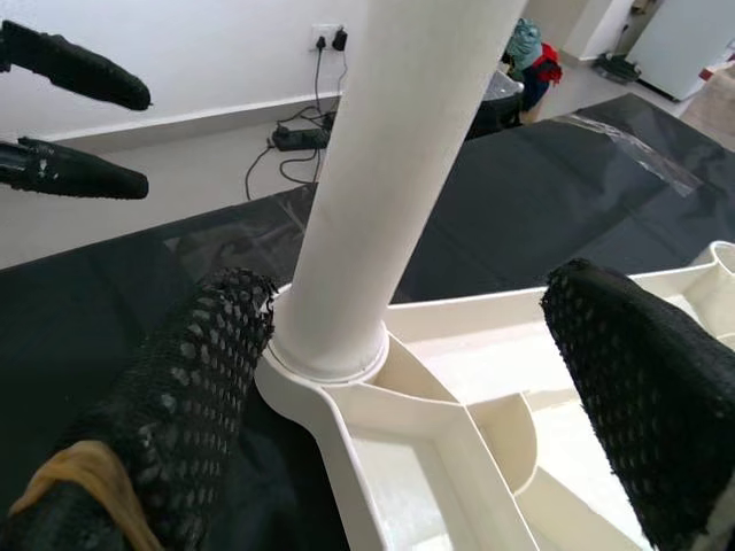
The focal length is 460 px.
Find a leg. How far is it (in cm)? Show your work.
Pixel: (403, 149)
Edge pixels: (328, 152), (436, 197)
Apparent span = sqrt((436 - 328)^2 + (197 - 152)^2) = 117 px
Physical span: about 3.5 cm
Distance from the camera = focal length * physical span / apparent span = 460 * 3.5 / 117 = 13.8 cm
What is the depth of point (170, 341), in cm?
6.7
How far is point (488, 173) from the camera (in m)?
0.38
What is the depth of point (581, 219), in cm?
37.0
